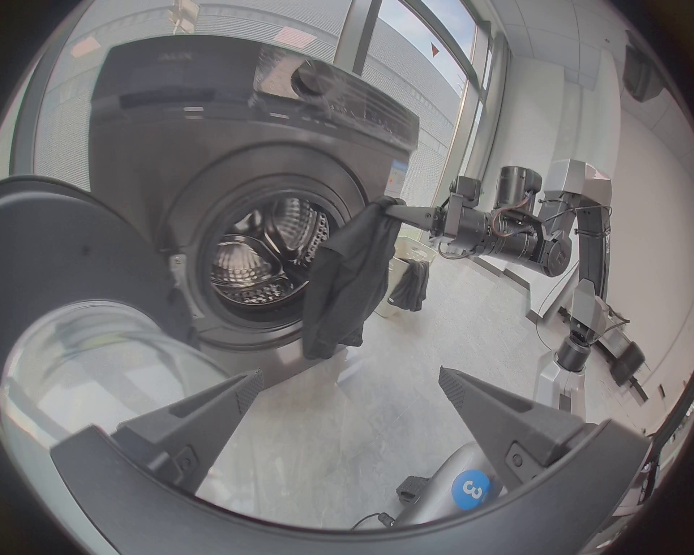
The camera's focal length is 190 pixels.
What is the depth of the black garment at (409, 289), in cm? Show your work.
True size ≈ 24.0 cm
Edges: (403, 309), (420, 260)
Apparent size = sqrt((420 - 403)^2 + (309 - 260)^2) = 52 px
Distance = focal length * true size / apparent size = 190 * 24.0 / 52 = 87.7 cm
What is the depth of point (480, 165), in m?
1.566
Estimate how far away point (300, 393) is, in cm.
58.4
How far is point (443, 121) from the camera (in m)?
1.312
